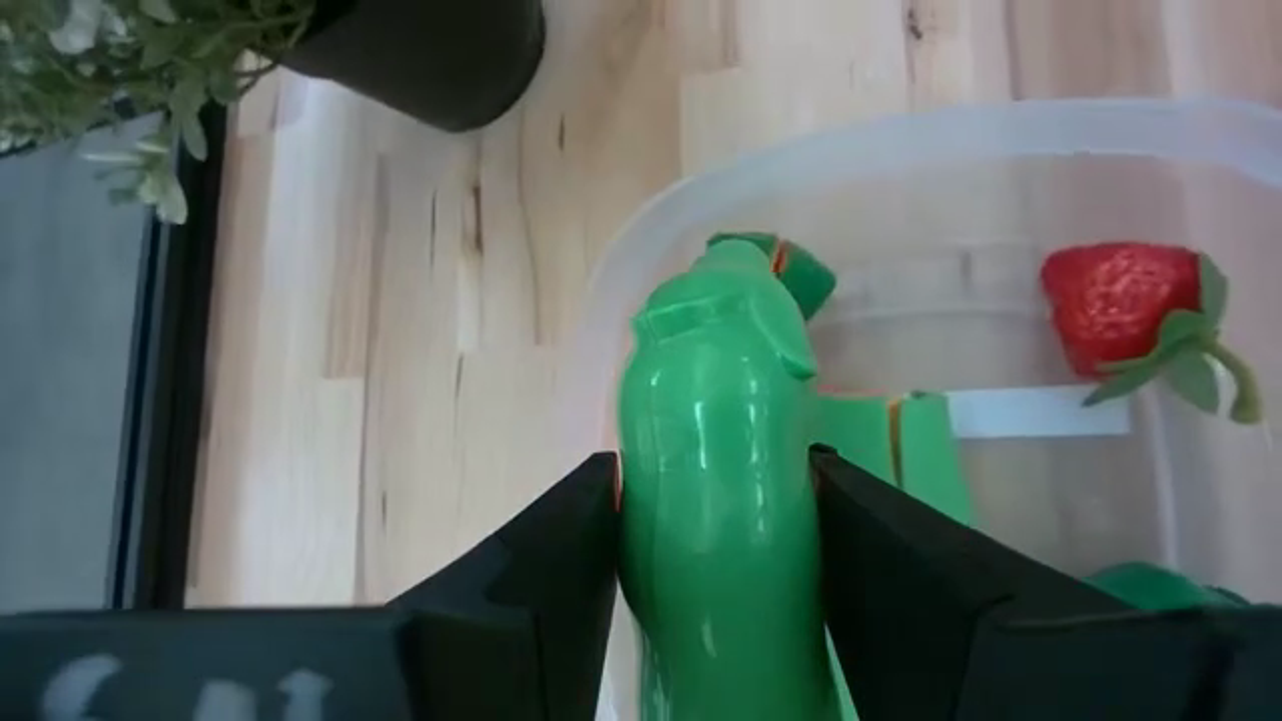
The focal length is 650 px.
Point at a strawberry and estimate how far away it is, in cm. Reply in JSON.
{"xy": [1126, 309], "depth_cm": 12.9}
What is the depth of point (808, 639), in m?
0.084
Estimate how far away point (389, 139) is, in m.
0.263
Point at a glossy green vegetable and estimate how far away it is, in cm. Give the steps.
Location: (720, 503)
Edges: (623, 485), (811, 475)
Span in the image = sqrt((811 - 623)^2 + (485 - 475)^2) = 188 px
True span ≈ 2.5 cm
Distance = focal length * true span / span in the image = 650 * 2.5 / 188 = 8.6 cm
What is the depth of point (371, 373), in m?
0.250
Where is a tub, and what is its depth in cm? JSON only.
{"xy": [912, 223], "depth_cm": 17.9}
